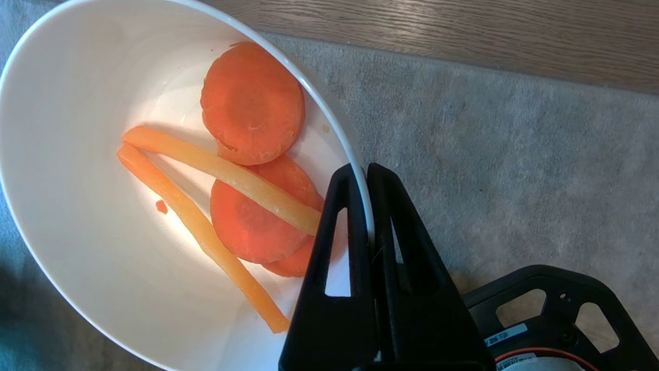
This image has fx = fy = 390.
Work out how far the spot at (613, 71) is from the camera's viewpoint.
approx. 26.5 in
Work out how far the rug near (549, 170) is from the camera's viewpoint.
approx. 28.4 in
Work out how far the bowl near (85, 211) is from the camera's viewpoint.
approx. 5.5 in
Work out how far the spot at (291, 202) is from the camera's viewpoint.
approx. 5.2 in
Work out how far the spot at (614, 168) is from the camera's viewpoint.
approx. 27.7 in
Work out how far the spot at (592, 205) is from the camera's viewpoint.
approx. 28.5 in
